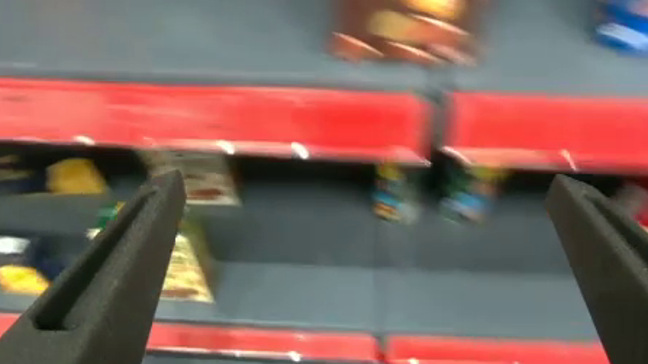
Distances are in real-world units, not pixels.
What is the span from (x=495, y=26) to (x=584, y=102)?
0.085 metres

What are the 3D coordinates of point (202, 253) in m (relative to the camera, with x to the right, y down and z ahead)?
(-0.149, 0.088, 0.586)

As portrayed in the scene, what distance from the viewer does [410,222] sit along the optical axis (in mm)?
681

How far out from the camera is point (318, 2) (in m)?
0.358

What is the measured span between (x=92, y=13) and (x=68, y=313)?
322 millimetres

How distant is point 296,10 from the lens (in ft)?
1.150

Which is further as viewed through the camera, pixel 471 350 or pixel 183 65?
pixel 471 350

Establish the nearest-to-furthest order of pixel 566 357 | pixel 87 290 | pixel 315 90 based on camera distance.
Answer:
1. pixel 87 290
2. pixel 315 90
3. pixel 566 357

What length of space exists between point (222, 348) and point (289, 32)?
42.7 centimetres

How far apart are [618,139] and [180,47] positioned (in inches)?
11.56

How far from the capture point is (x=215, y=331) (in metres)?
0.596

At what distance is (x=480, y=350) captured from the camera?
58.0 centimetres

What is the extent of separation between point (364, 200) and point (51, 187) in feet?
1.533

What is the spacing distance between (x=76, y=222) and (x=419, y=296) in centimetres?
49.8

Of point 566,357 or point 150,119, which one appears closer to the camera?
point 150,119

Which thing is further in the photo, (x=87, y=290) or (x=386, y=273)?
(x=386, y=273)

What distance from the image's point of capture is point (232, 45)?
322 mm

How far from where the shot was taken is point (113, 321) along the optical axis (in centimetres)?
8.3

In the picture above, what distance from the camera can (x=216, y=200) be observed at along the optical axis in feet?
2.309

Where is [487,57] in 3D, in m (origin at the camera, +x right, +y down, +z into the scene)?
(0.110, -0.083, 0.317)

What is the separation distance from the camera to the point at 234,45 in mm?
322

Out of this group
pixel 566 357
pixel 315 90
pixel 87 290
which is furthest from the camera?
pixel 566 357

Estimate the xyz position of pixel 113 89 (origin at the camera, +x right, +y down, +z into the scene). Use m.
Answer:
(-0.129, -0.057, 0.299)
